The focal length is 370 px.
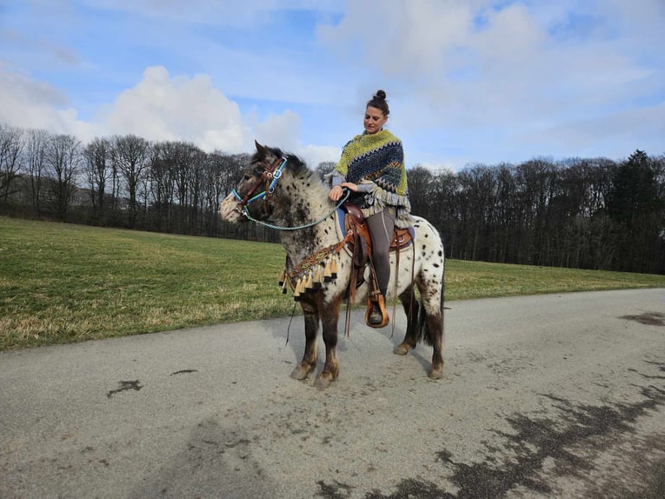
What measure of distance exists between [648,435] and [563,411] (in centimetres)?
69

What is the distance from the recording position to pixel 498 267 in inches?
1318

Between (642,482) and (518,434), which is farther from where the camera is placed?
(518,434)

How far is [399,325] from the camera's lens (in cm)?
744

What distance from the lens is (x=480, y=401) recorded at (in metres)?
4.03

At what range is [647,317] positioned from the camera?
9978 millimetres

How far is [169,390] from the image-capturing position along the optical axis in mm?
3782

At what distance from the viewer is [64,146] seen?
5858 cm

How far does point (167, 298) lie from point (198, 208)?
5759cm

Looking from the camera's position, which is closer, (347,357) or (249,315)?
(347,357)

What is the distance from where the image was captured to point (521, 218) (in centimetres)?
5816

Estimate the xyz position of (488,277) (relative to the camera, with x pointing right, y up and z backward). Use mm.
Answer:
(8798, -1588, -20603)

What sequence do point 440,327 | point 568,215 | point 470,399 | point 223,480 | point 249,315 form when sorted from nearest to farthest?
1. point 223,480
2. point 470,399
3. point 440,327
4. point 249,315
5. point 568,215

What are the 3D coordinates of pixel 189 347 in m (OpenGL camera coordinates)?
(-2.03, -1.39, -5.19)

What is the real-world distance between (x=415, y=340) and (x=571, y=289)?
47.3 feet

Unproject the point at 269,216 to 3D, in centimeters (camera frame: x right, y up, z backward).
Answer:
(-70, 36, -405)

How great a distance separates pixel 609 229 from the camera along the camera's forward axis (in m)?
48.9

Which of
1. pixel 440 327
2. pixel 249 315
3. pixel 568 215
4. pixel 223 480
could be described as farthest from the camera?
pixel 568 215

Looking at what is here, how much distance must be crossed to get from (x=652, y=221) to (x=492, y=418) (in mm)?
58983

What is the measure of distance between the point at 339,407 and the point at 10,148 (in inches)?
2860

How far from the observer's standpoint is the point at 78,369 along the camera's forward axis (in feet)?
13.7

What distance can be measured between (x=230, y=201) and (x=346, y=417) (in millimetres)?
2501

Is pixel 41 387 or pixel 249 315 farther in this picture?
pixel 249 315
